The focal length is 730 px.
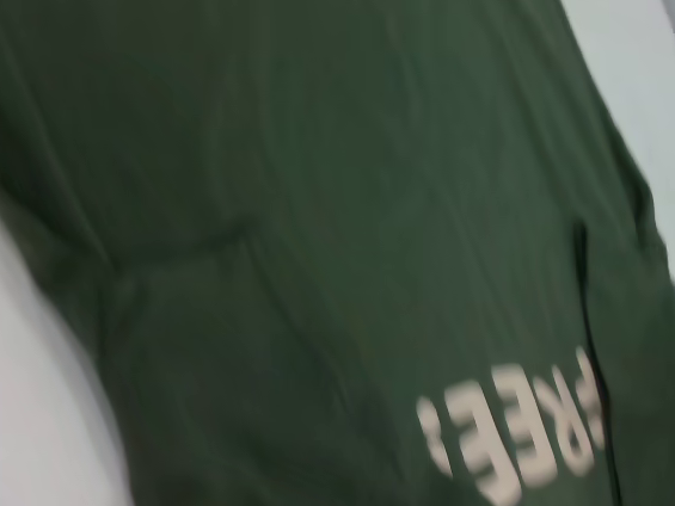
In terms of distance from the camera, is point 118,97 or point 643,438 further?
point 643,438

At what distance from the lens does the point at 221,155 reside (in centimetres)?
28.1

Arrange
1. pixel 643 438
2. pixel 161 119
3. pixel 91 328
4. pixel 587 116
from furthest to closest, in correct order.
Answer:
pixel 587 116
pixel 643 438
pixel 161 119
pixel 91 328

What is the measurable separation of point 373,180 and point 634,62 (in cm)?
45.9

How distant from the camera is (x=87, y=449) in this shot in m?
0.217

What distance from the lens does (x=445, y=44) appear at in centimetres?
44.5

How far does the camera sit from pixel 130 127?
0.856ft

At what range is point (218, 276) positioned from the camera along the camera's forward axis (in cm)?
26.3

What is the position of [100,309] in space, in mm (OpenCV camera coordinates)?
(-75, 18, 230)

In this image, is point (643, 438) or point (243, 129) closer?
point (243, 129)

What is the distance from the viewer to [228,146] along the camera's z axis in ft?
0.937

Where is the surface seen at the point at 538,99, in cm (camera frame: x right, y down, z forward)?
(13.8, -10.6, 50.8)

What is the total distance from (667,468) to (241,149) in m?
0.345

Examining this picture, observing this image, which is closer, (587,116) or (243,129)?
(243,129)

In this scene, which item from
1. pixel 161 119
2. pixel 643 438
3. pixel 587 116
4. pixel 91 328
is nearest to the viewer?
pixel 91 328

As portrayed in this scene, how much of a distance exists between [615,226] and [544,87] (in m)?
0.110

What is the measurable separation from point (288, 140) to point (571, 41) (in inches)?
13.87

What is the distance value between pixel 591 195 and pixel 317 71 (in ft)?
0.821

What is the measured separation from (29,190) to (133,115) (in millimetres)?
51

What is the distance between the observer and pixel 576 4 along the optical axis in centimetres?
63.9

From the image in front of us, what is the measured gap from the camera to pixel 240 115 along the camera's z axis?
297mm

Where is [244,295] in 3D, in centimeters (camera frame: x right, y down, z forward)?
(-3.4, 1.6, 26.7)

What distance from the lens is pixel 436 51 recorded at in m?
0.435
